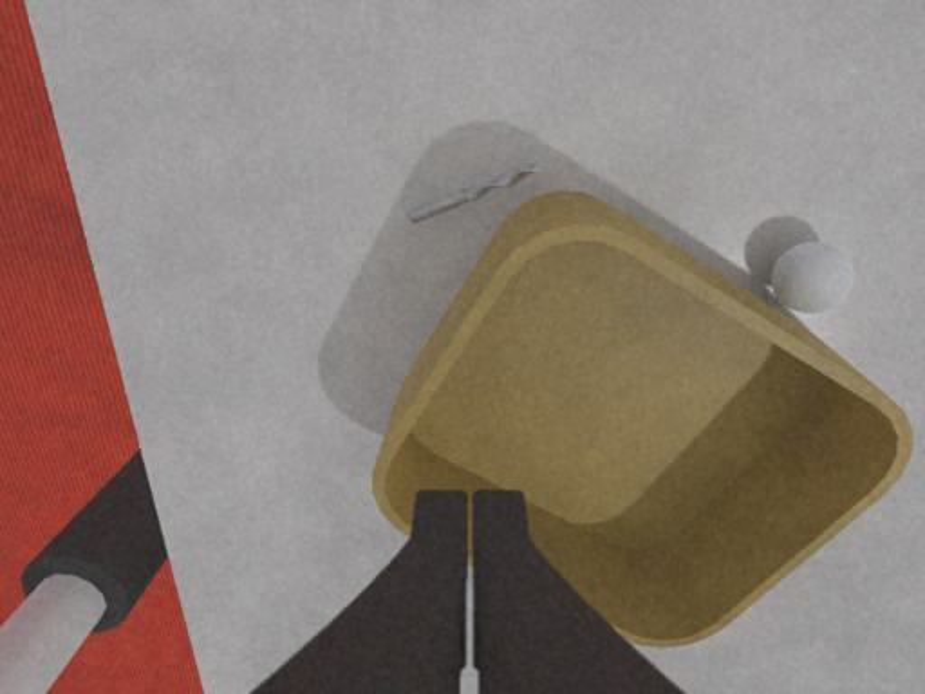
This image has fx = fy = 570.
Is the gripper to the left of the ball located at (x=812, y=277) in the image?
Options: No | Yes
Yes

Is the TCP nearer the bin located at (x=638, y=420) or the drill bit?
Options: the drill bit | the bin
the drill bit

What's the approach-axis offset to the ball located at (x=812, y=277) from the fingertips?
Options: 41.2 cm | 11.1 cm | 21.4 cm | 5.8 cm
21.4 cm

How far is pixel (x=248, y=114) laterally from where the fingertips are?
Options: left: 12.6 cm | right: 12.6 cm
left: 12.6 cm

